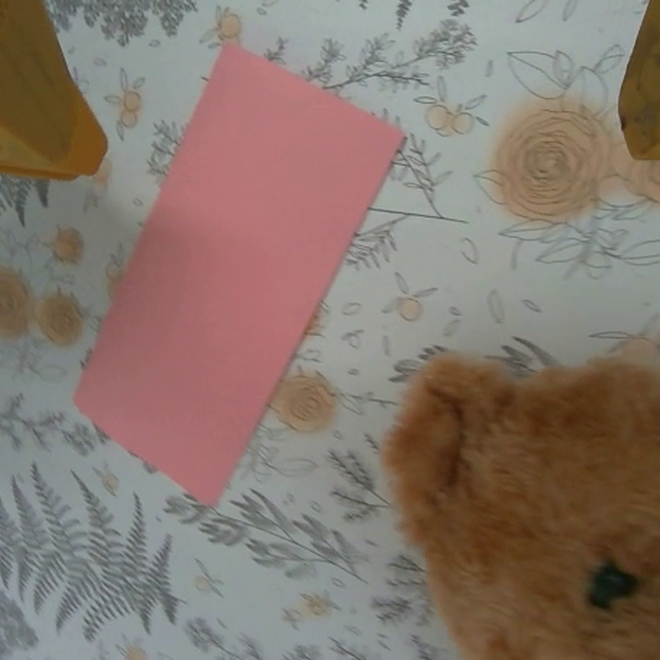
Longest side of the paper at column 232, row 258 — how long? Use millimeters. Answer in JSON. {"value_mm": 201}
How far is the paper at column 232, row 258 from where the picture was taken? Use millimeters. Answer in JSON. {"value_mm": 263}
